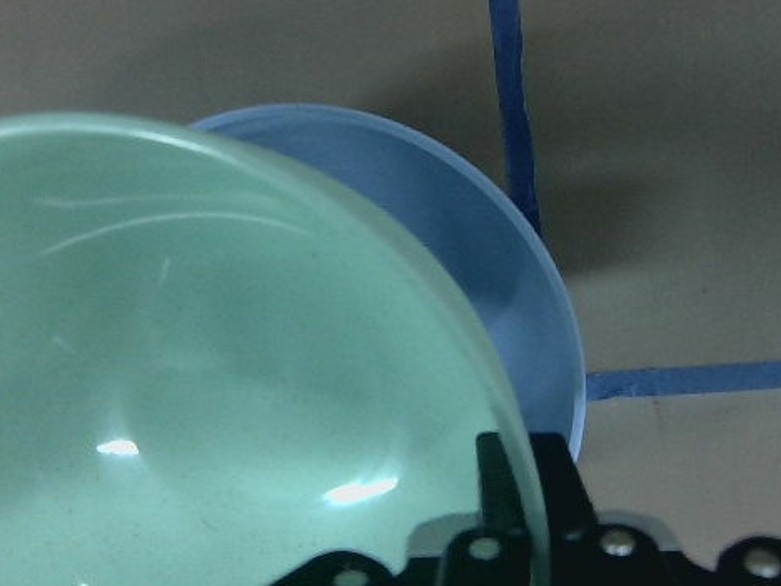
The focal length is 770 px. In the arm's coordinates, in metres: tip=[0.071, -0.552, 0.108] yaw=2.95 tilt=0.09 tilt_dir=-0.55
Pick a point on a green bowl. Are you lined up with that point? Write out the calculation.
Green bowl: at (204, 376)
Spot straight below the gripper: (527, 381)
Offset right in the picture ≈ -0.071 m
Offset up in the picture ≈ 0.020 m
Picture right, in the arm's axes = (cos(yaw), sin(yaw)) = (cos(2.95), sin(2.95)) = (-0.982, 0.190)
Picture up, in the arm's axes = (-sin(yaw), cos(yaw)) = (-0.190, -0.982)
Move = offset right * picture right + offset up * picture up = -0.071 * (-0.982, 0.190) + 0.020 * (-0.190, -0.982) = (0.066, -0.033) m
Target = tip + move = (0.071, -0.552) + (0.066, -0.033) = (0.137, -0.585) m
Length of the move = sqrt(0.066^2 + (-0.033)^2) = 0.074 m
Lined up (within 0.02 m)? 0.074 >= 0.02, so no
